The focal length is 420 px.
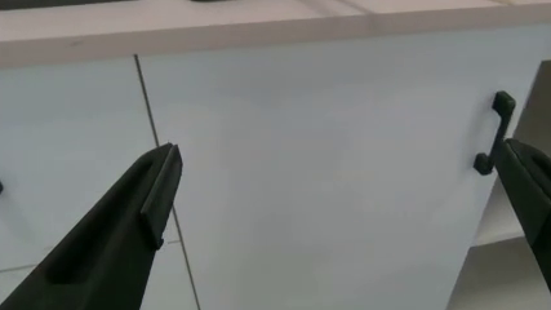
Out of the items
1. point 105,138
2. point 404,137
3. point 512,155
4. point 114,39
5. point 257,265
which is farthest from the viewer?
point 257,265

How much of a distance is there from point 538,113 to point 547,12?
1.899 ft

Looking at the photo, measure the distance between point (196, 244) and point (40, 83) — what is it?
0.227m

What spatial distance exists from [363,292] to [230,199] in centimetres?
27.7

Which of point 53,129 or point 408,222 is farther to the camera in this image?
point 408,222

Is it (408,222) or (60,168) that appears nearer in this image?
(60,168)

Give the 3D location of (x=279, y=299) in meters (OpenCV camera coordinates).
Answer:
(0.005, 0.198, 0.571)

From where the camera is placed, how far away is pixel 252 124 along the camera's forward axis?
0.407 metres

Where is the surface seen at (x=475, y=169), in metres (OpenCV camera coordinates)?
(0.245, 0.018, 0.501)

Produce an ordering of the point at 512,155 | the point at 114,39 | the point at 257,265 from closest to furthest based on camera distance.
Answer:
the point at 512,155, the point at 114,39, the point at 257,265

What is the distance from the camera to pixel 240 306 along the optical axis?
1.855 feet

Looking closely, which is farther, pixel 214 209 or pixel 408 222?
pixel 408 222

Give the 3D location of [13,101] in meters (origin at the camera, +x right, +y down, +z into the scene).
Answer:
(-0.207, -0.042, 0.356)

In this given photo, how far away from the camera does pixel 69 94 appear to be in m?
0.361

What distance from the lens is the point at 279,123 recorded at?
16.19 inches

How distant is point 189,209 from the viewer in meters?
0.453

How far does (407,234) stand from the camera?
1.792 feet

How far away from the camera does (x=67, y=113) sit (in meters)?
0.369

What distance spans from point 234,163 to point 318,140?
0.088m

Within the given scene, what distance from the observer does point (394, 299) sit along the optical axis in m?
0.628

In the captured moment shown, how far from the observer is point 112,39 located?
0.333 meters

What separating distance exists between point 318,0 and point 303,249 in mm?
292

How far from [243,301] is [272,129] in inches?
10.48
